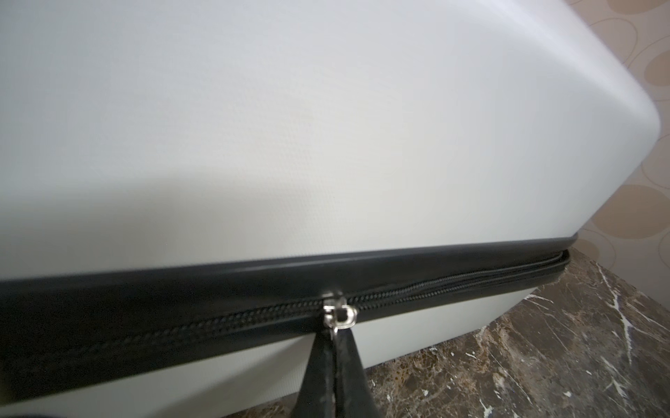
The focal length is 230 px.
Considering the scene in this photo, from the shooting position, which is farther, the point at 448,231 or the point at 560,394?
the point at 560,394

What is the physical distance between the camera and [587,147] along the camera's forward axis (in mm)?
97

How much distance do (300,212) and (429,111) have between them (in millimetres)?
42

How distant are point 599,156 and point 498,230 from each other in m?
0.055

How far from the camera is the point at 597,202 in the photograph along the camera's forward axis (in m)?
0.139

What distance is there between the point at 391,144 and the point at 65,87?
0.064 m

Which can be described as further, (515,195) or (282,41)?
(515,195)

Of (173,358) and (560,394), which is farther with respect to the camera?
(560,394)

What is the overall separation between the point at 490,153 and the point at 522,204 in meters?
0.042

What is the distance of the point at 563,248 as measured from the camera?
148mm

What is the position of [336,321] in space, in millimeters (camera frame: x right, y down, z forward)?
(2, 36, 80)

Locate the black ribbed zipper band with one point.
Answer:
(471, 280)

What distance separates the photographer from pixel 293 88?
0.048 metres

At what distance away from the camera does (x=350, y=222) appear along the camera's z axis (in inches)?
2.80

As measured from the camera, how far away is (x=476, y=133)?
0.070 meters

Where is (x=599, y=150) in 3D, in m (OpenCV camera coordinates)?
(0.117, -0.024, 0.102)

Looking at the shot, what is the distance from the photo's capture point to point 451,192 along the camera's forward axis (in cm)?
8.0

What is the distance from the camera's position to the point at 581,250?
53.9 cm
